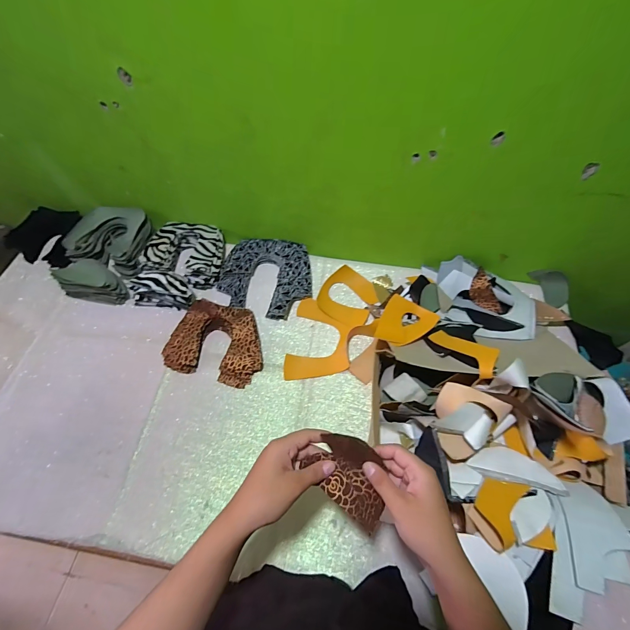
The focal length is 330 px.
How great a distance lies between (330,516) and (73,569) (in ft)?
3.682

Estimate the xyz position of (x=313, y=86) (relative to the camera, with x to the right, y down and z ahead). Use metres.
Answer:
(-0.002, -0.367, 0.521)

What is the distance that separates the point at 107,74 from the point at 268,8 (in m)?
0.263

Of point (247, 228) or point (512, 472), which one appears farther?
point (247, 228)

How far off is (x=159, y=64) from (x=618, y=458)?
0.850m

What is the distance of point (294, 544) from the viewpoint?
477 mm

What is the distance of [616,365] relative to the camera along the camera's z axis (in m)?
0.743

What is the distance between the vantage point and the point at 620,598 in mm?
435

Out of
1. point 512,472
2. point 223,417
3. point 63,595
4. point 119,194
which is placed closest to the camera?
point 512,472

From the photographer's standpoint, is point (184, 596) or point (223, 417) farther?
point (223, 417)

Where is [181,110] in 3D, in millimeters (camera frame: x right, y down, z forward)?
(-222, -340, 540)

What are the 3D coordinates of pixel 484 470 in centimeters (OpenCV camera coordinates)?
(22.8, 21.0, 43.8)

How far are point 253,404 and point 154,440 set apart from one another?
0.172 meters

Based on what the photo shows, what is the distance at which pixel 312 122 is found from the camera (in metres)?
0.554

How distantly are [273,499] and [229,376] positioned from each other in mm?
306

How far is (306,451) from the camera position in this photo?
37.2 cm

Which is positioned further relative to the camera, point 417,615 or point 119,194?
point 119,194

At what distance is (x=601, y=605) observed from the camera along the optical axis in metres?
0.437

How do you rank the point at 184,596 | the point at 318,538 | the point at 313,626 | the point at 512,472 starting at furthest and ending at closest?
the point at 318,538
the point at 512,472
the point at 184,596
the point at 313,626

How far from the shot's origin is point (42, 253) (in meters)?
0.733

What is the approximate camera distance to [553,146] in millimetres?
491

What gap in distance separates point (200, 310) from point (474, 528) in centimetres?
55.8

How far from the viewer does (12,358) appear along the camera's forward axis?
618 millimetres
